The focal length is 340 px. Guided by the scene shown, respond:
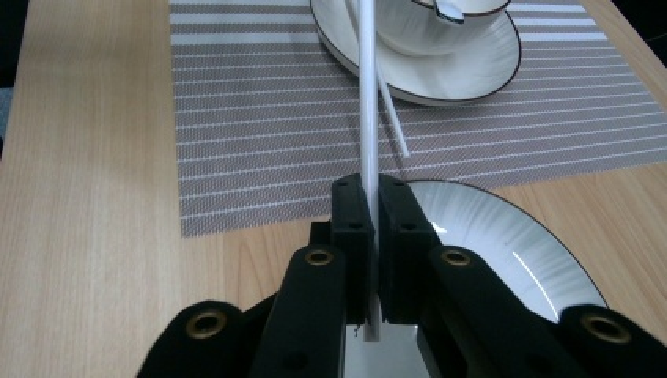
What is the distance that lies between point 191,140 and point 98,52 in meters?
0.10

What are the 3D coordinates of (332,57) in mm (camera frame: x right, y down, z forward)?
(0, -107, 280)

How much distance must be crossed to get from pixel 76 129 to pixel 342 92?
179 mm

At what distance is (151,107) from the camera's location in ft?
0.74

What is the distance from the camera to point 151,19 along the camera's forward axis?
10.27 inches

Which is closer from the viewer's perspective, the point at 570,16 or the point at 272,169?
the point at 272,169

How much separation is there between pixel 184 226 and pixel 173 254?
0.056 feet

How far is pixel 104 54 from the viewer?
0.24 meters

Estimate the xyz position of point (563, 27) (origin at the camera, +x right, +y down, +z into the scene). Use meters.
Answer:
(0.253, -0.176, 0.371)

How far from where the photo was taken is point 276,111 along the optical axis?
0.24m

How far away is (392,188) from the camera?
3.71 inches

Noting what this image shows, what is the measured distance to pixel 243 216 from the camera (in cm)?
20.6

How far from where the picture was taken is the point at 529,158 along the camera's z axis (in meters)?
0.27

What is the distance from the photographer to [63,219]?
7.31 inches

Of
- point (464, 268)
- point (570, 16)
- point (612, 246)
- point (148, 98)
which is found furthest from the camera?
point (570, 16)

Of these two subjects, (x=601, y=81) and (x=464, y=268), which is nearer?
(x=464, y=268)

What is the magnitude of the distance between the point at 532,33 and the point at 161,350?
0.43m

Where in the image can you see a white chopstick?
[365,95]
